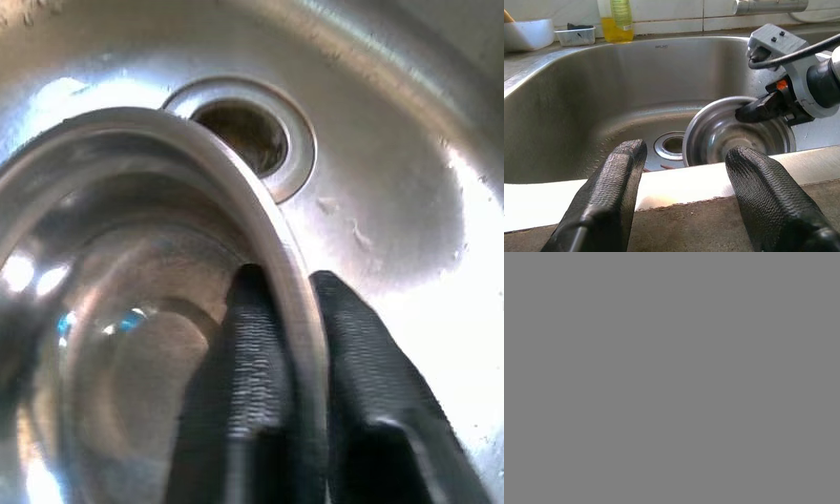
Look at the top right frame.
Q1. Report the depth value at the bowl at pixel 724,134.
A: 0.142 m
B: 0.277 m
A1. B

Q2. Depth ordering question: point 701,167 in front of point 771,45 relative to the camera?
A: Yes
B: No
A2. A

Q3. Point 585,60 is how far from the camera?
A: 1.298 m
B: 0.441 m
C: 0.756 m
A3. B

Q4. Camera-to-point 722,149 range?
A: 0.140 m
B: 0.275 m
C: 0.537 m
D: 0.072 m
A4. B

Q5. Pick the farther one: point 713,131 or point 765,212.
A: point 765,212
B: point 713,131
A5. B

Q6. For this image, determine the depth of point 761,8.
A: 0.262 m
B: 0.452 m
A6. B

